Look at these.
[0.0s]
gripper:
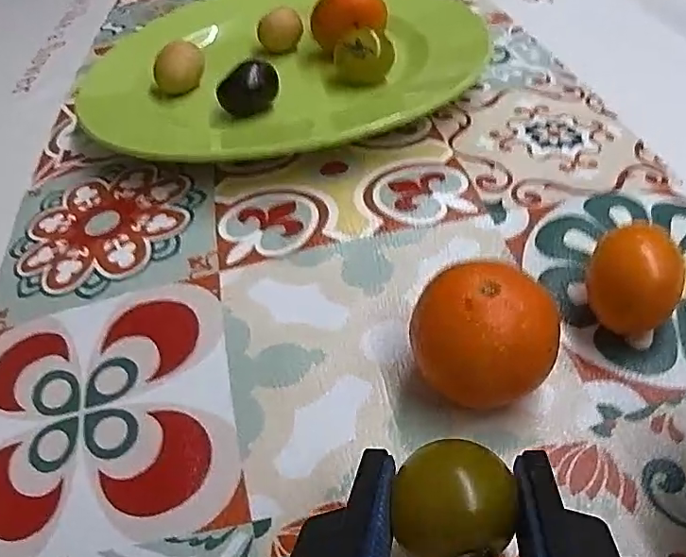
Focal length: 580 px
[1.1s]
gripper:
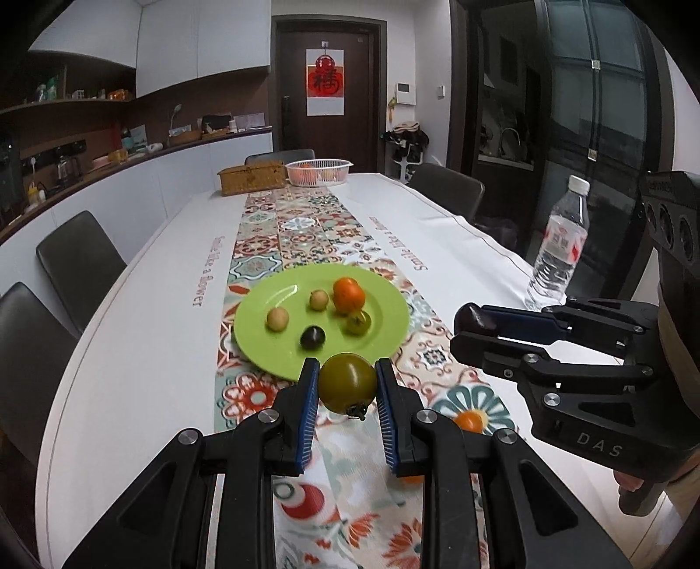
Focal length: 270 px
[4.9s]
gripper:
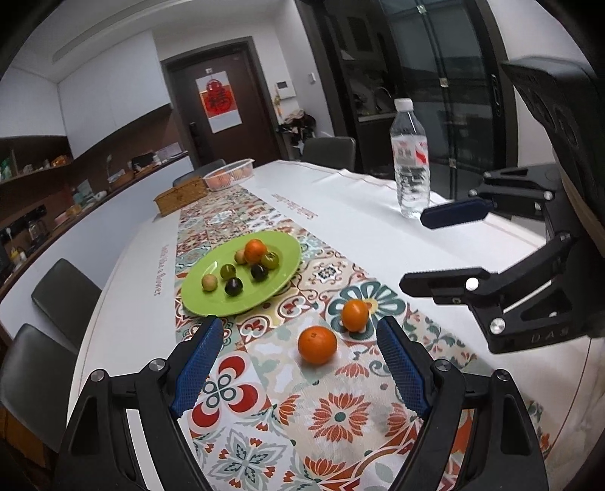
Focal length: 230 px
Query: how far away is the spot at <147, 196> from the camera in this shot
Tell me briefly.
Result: 161.6 centimeters, roughly.
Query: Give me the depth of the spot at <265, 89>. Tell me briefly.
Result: About 189.5 centimeters from the camera.
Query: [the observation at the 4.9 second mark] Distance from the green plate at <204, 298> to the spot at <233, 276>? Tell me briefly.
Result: The distance is about 6.1 centimeters.
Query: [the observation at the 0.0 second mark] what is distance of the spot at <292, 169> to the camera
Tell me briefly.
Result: 23.6 centimeters or so.
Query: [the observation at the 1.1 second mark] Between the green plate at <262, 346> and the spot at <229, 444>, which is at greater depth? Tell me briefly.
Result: The green plate at <262, 346> sits farther back.
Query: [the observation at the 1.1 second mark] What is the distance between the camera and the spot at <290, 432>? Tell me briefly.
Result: Depth: 7.6 centimeters.
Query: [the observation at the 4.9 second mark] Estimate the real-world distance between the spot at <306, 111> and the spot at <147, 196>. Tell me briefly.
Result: Straight line: 171.4 centimeters.
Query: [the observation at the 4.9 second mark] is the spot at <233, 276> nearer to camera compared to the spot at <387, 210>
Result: yes
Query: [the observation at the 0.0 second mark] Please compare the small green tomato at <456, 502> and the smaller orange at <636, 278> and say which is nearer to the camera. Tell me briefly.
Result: The small green tomato, it seems.
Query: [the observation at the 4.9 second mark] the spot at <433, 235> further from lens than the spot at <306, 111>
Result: no
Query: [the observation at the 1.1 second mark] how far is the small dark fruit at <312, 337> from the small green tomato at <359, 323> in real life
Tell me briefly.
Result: Close to 5.6 centimeters.
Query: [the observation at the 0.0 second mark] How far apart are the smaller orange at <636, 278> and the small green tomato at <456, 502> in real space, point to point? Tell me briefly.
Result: Just about 8.7 centimeters.
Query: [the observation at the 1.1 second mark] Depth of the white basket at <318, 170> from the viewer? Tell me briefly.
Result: It's about 88.0 centimeters away.
